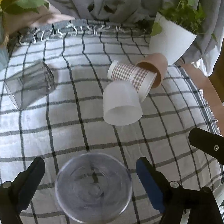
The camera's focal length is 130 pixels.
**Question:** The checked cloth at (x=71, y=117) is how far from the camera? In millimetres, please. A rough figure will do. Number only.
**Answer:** 239

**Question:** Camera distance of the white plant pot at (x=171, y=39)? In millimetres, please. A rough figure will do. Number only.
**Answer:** 303

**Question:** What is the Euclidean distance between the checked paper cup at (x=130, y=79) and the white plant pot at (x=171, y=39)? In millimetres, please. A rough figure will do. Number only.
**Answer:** 209

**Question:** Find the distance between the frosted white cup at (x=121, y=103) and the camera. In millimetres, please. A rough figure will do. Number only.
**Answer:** 203

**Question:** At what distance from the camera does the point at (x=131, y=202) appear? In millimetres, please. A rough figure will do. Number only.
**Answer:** 189

